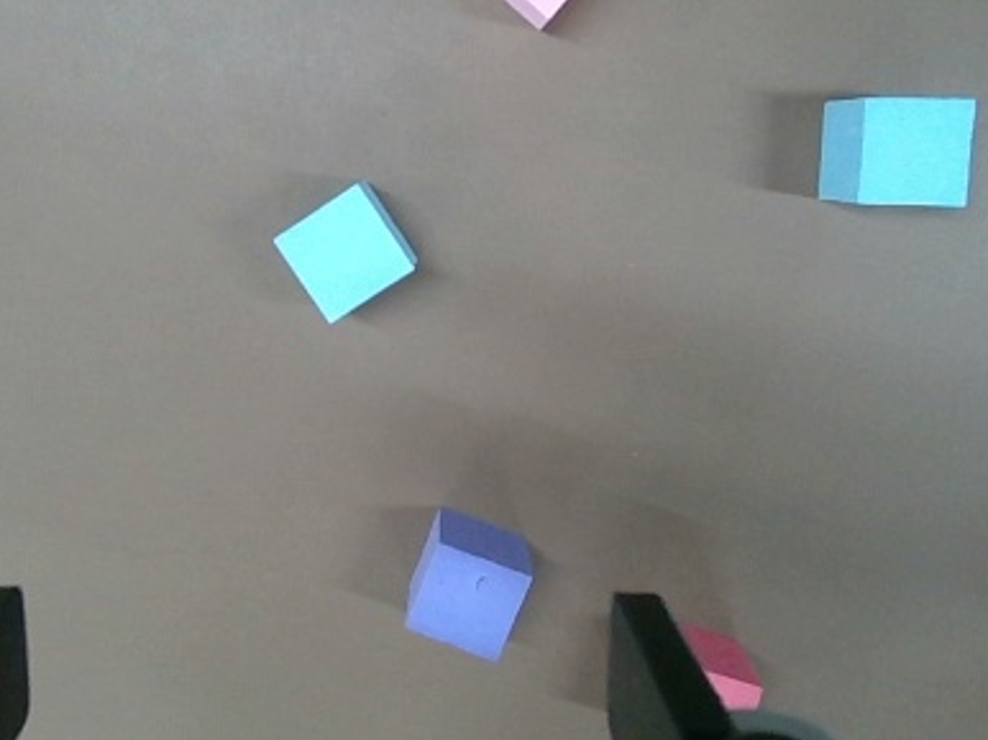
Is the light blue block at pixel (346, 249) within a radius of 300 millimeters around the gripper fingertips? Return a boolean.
false

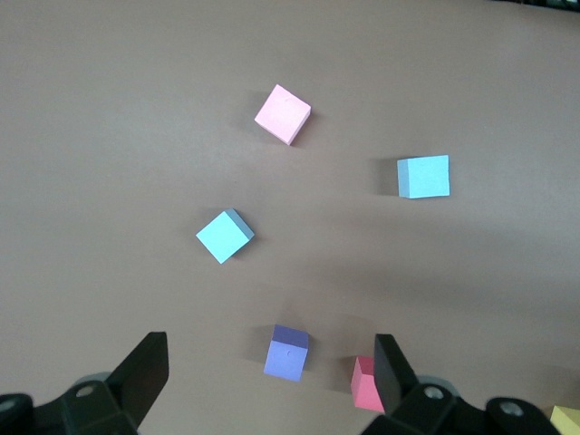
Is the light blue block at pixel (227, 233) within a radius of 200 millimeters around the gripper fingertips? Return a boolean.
false

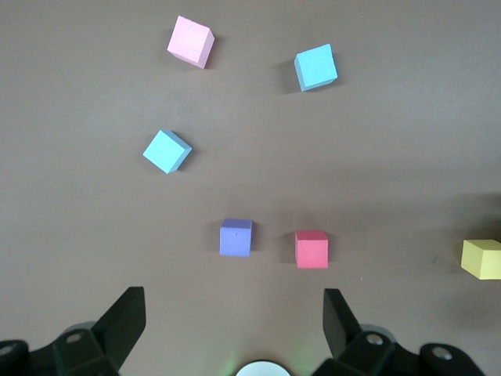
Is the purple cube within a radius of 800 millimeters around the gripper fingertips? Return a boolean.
true

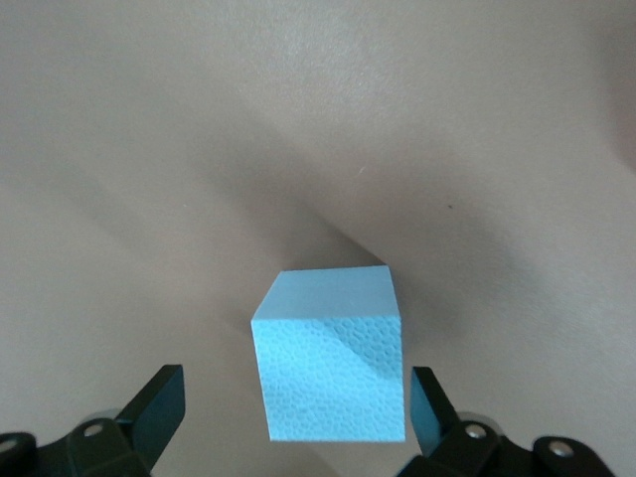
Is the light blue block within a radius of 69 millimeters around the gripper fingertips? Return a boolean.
true

